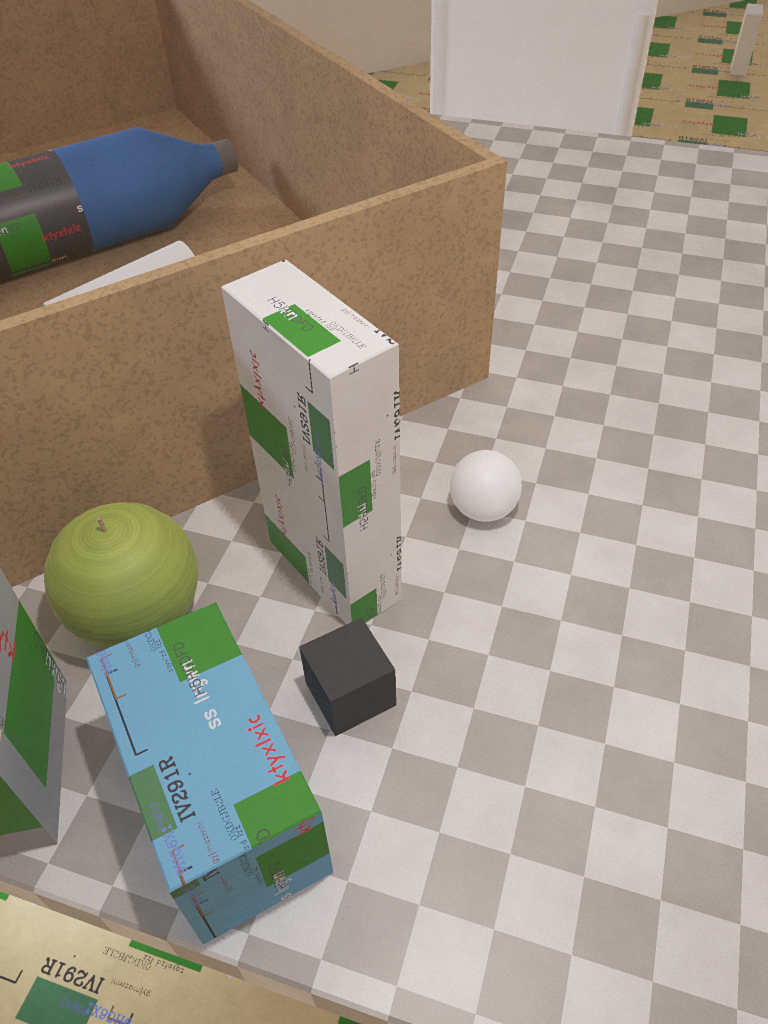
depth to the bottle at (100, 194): 0.717 m.
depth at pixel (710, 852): 0.405 m.
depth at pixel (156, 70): 0.941 m.
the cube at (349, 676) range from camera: 0.431 m.
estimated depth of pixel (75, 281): 0.742 m.
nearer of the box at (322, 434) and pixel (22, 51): The box at (322, 434).
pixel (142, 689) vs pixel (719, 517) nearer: Pixel (142, 689).
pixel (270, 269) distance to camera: 0.408 m.
